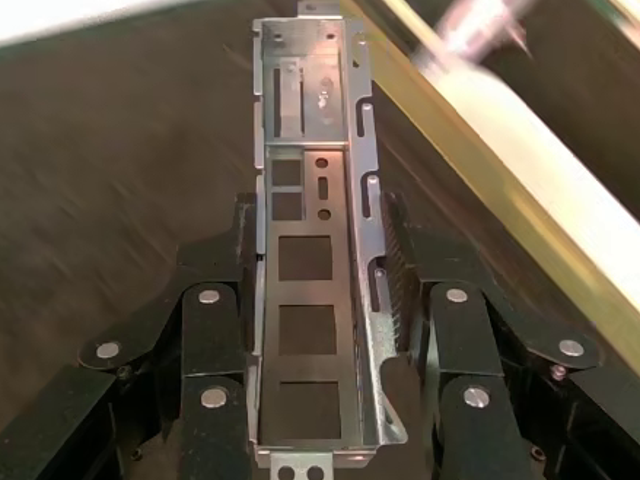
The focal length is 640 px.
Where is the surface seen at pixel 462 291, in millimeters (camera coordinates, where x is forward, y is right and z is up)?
(124, 27, -10)

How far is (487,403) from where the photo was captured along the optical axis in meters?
0.097

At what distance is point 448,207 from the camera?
1.258 feet

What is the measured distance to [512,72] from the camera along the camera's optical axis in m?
1.364

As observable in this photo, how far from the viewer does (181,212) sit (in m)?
0.324

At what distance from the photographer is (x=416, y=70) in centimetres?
42.3

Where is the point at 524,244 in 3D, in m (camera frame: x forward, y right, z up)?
(0.395, 0.124, -0.002)

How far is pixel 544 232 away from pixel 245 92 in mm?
205

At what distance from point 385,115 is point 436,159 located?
4.2cm

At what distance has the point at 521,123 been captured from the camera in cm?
57.3

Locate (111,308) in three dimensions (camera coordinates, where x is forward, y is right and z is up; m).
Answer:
(0.293, -0.098, -0.032)

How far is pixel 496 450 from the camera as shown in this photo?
3.54 inches

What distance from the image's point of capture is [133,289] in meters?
0.300

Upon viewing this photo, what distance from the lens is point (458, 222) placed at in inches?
15.03
